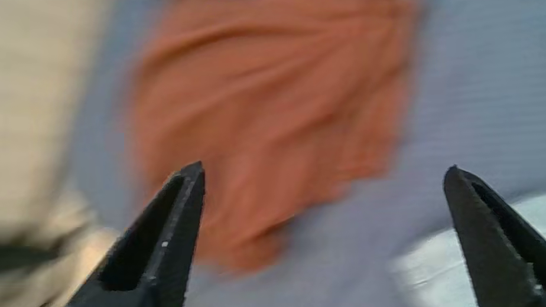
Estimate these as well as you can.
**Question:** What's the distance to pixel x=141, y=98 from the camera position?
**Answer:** Close to 394 millimetres.

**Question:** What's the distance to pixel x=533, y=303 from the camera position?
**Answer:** Close to 64 millimetres.

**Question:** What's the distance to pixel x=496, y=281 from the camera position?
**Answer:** Close to 78 millimetres.

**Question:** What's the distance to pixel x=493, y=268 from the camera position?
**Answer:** Close to 80 millimetres.

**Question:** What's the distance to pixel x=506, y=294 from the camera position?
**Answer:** Close to 74 millimetres.

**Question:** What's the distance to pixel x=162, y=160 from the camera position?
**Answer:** Close to 377 millimetres.

